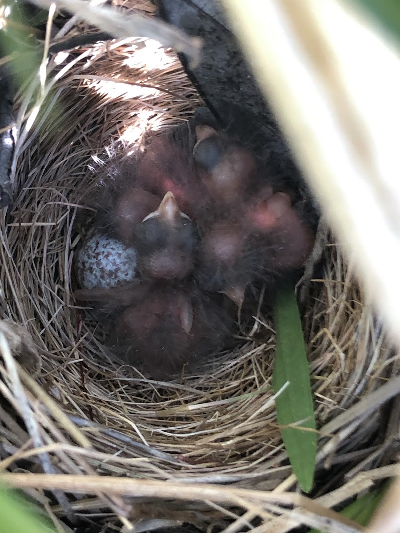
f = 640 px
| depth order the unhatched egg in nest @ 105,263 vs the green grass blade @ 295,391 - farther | The unhatched egg in nest |
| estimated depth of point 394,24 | 10.4 cm |
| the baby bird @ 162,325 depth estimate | 18.3 cm |
